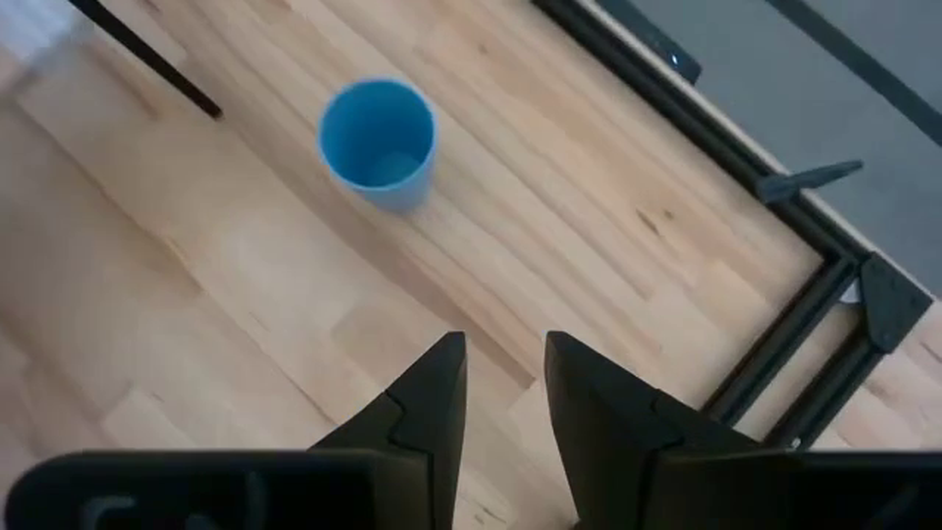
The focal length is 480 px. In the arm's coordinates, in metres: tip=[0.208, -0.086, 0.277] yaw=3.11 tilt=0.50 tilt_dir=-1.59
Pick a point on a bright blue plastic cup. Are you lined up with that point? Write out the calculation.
Bright blue plastic cup: pixel (377, 133)
Spot straight below the gripper: (482, 340)
Gap right in the image ≈ -0.084 m
Gap up in the image ≈ 0.163 m
Image right, in the arm's axes = (cos(yaw), sin(yaw)) = (cos(3.11), sin(3.11)) = (-1.000, 0.032)
Image up, in the arm's axes = (-sin(yaw), cos(yaw)) = (-0.032, -1.000)
Move = gap right × image right + gap up × image up = -0.084 × (-1.000, 0.032) + 0.163 × (-0.032, -1.000) = (0.079, -0.166) m
Goal = tip + move = (0.208, -0.086) + (0.079, -0.166) = (0.287, -0.252) m
Distance to move = √(0.079² + (-0.166)²) = 0.184 m
Lined up (within 0.02 m)? 0.184 ≥ 0.02, so no
